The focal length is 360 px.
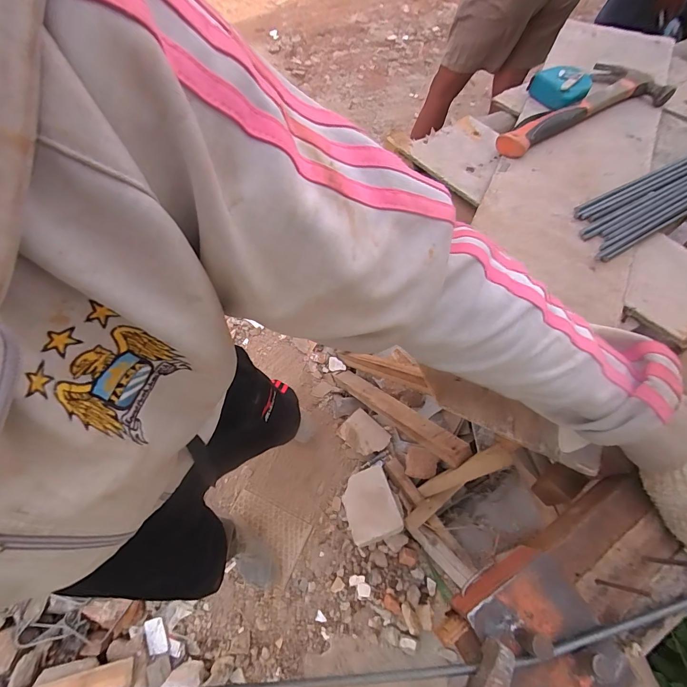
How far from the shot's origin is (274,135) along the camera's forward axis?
0.154 metres

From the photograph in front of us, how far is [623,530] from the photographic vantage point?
0.322 meters

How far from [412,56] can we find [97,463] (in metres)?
2.790

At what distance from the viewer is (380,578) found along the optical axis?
1.086 metres

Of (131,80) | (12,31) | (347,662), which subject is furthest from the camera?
(347,662)

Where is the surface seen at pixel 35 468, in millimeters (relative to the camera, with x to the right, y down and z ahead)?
(-138, 56, 162)

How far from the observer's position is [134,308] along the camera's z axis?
0.491 ft

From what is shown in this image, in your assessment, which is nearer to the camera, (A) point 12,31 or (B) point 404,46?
(A) point 12,31

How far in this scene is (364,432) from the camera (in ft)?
4.187

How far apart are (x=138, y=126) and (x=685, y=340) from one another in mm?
549

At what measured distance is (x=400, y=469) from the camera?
1.212 meters

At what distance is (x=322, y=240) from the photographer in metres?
0.178

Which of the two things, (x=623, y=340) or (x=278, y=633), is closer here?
(x=623, y=340)

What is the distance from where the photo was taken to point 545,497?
0.461 meters

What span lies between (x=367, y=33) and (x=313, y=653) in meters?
2.984

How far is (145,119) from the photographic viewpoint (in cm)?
12.0

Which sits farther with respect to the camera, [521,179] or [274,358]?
[274,358]

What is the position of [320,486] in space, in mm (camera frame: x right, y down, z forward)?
(-78, 486, 1229)

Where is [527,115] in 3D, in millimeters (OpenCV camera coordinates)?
(297, -368, 582)

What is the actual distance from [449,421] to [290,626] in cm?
78.9

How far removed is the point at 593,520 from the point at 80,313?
41.7cm

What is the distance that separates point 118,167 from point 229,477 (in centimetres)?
130.0

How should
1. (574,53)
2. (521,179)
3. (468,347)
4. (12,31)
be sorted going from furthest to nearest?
1. (574,53)
2. (521,179)
3. (468,347)
4. (12,31)
